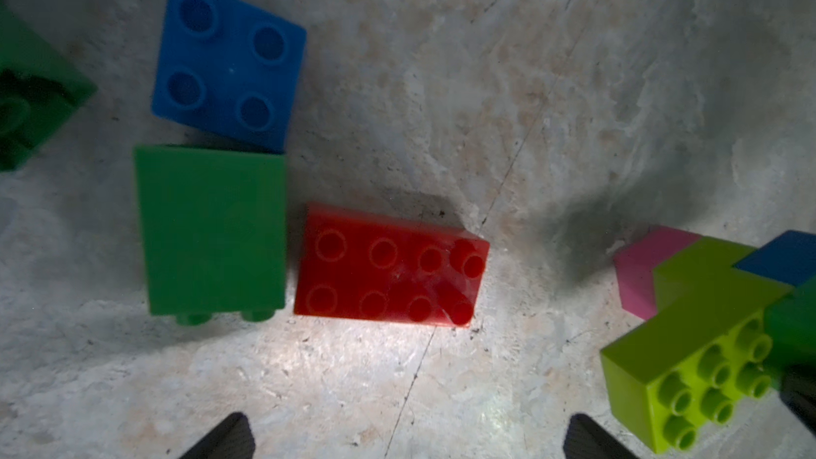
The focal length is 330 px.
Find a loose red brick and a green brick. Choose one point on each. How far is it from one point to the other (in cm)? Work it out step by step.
Loose red brick: pixel (390, 272), depth ≈ 10.9 cm
Green brick: pixel (212, 230), depth ≈ 8.1 cm
Offset in the image plane ≈ 4.4 cm
Depth offset = 10.9 − 8.1 = 2.8 cm
Straight-line distance = √(offset in the image plane² + depth offset²) = √(4.4² + 2.8²) = 5.2 cm
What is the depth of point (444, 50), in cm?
11.6
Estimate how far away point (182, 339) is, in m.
0.114
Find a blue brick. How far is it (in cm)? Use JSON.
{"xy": [230, 66], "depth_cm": 8.4}
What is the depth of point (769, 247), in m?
0.128
